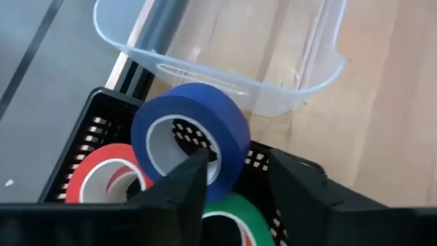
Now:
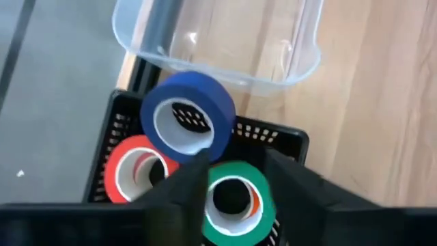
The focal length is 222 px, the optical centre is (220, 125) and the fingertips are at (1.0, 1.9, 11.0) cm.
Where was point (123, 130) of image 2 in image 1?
[101, 136]
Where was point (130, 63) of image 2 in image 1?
[123, 66]
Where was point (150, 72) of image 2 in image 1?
[141, 76]
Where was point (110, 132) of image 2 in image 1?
[84, 136]
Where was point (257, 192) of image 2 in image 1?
[251, 236]
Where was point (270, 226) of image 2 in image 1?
out of view
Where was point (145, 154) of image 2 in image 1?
[124, 168]
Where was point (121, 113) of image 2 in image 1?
[103, 117]
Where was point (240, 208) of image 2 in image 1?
out of view
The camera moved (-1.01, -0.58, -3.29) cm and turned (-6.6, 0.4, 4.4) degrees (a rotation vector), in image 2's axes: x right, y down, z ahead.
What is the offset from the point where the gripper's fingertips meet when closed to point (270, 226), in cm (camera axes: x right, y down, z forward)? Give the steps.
Same point in image 1: out of view, so can't triangulate
Estimated depth ≈ 15.3 cm
Right of the camera = (x - centre x) · depth / focal length = (270 - 220) · 15.3 / 222 = 3.4 cm
Down from the camera = (y - centre y) · depth / focal length = (226 - 125) · 15.3 / 222 = 7.0 cm
From the fingertips = (right, down, depth) - fingertips = (3.4, 7.0, 15.3) - (1.0, 1.9, 11.0) = (2.4, 5.1, 4.3) cm
Would the fingertips close on that exact spot? no
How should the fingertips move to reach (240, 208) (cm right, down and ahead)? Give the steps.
Same point in image 1: out of view, so can't triangulate
Estimated depth ≈ 19.0 cm
Right of the camera = (x - centre x) · depth / focal length = (240 - 220) · 19.0 / 222 = 1.7 cm
Down from the camera = (y - centre y) · depth / focal length = (208 - 125) · 19.0 / 222 = 7.1 cm
From the fingertips = (right, down, depth) - fingertips = (1.7, 7.1, 19.0) - (1.0, 1.9, 11.0) = (0.7, 5.2, 8.0) cm
Would the fingertips close on that exact spot? no
